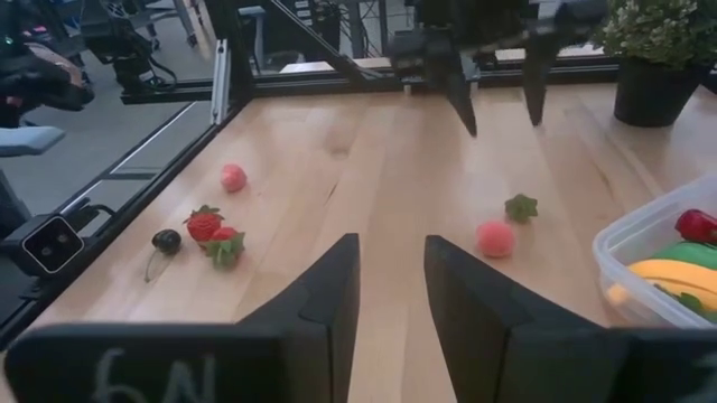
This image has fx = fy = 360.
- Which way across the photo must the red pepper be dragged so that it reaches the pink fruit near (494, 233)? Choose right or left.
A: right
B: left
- B: left
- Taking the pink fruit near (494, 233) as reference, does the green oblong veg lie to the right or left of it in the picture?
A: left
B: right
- B: right
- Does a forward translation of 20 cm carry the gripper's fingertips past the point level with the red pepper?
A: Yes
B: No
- A: Yes
